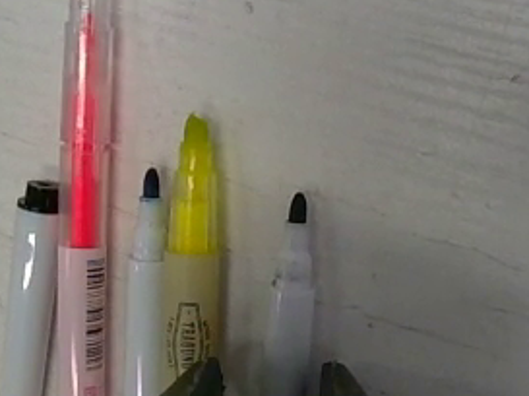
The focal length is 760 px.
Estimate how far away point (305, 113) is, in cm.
14.0
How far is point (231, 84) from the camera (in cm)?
14.4
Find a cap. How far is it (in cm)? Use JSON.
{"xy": [39, 198], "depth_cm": 15.6}
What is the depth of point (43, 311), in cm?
16.6
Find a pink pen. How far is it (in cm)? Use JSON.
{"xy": [92, 32], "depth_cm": 14.9}
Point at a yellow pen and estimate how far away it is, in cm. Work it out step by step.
Location: (190, 261)
Edges: (167, 249), (219, 249)
Span in pixels = 219 − 167 = 52 px
Real span ≈ 1.0 cm
Depth = focal length × real span / span in pixels = 760 × 1.0 / 52 = 14.6 cm
